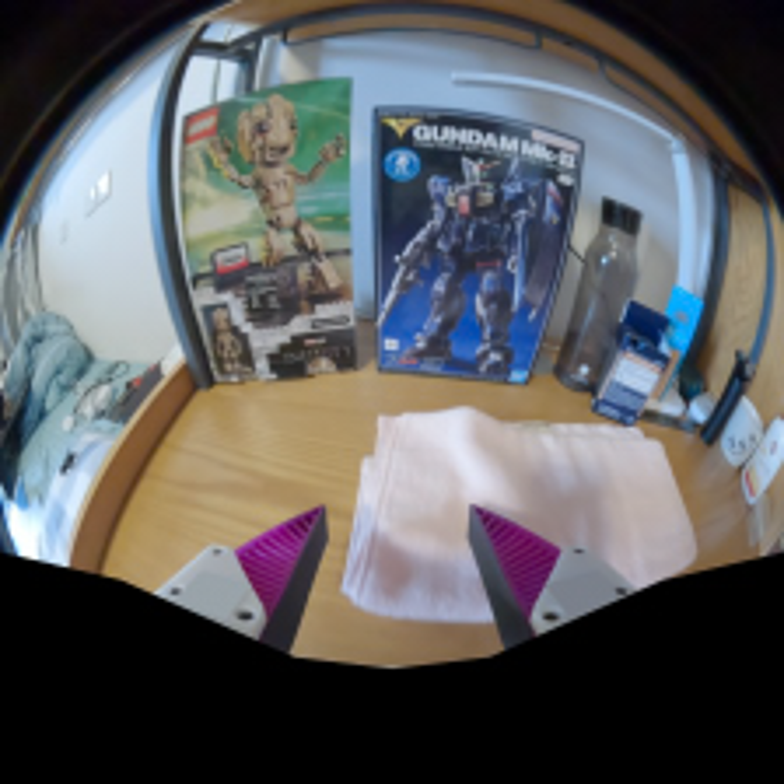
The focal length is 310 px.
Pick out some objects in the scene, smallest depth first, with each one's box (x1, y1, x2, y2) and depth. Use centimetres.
1. folded pink towel: [343, 406, 696, 623], 22.8 cm
2. blue Gundam model box: [374, 108, 584, 385], 23.8 cm
3. small dark blue box: [592, 301, 668, 424], 26.4 cm
4. gray plastic water bottle: [553, 196, 640, 392], 26.9 cm

